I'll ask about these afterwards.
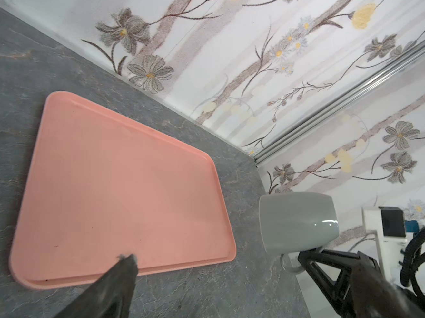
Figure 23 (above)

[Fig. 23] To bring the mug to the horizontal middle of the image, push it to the left.
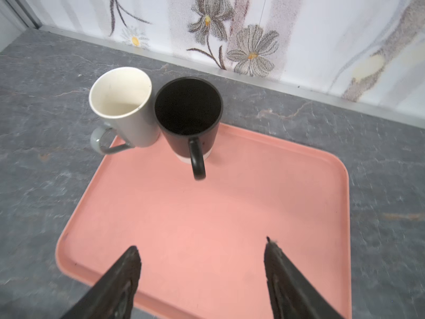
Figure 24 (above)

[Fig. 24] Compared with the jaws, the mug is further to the left in the image.
